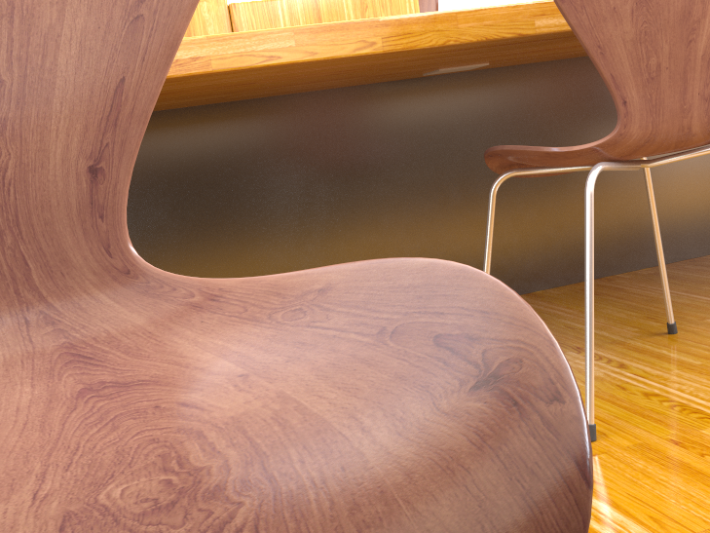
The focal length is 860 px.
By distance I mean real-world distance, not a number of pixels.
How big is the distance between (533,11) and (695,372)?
63 centimetres

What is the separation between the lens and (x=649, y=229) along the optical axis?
2245 millimetres

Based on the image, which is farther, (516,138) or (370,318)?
(516,138)

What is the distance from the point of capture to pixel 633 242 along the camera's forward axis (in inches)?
88.0

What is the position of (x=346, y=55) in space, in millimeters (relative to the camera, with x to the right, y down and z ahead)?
(-12, -295, 1219)

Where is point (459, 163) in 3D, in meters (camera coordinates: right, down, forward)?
(0.25, -0.25, 2.07)

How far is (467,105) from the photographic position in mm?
2059

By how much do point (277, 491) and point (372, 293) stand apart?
141mm

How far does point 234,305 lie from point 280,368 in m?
0.09

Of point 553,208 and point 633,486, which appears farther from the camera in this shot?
point 553,208

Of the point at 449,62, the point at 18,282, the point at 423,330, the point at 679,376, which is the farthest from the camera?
the point at 449,62

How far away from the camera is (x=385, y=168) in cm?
201

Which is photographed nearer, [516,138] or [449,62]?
[449,62]

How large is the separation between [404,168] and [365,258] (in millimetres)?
231

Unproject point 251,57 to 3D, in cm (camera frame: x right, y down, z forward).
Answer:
(-14, -28, 118)

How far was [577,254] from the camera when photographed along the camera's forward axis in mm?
2190

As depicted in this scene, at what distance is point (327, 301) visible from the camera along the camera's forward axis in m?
0.36

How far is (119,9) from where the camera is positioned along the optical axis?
16.1 inches

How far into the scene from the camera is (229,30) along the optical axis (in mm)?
2111

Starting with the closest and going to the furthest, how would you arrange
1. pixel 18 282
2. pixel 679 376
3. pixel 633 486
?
pixel 18 282 < pixel 633 486 < pixel 679 376

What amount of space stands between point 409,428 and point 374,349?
0.25 feet

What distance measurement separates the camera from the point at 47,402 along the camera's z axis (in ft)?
1.10

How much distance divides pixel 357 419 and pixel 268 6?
6.63 feet
